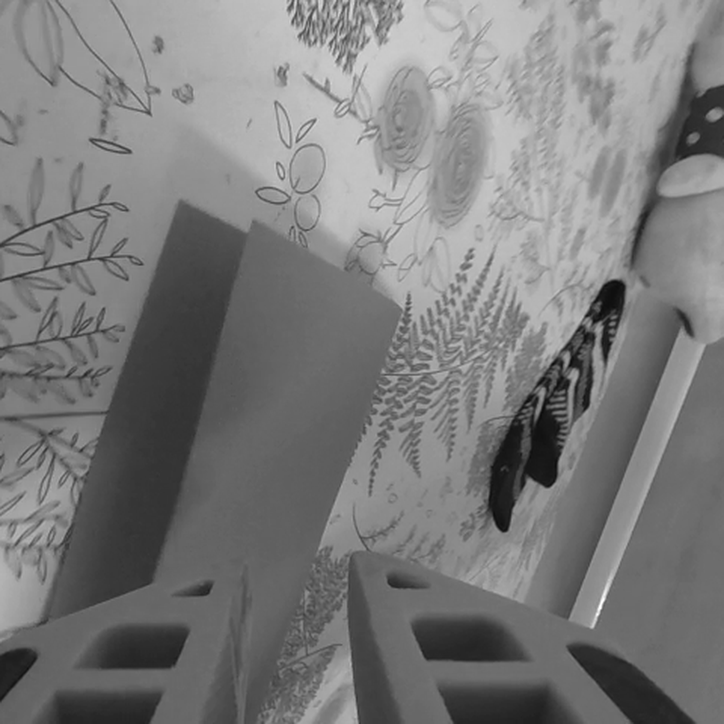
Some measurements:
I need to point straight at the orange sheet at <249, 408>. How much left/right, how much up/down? 1.0 centimetres left, 0.9 centimetres up
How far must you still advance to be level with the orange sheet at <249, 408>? approximately 4.0 centimetres
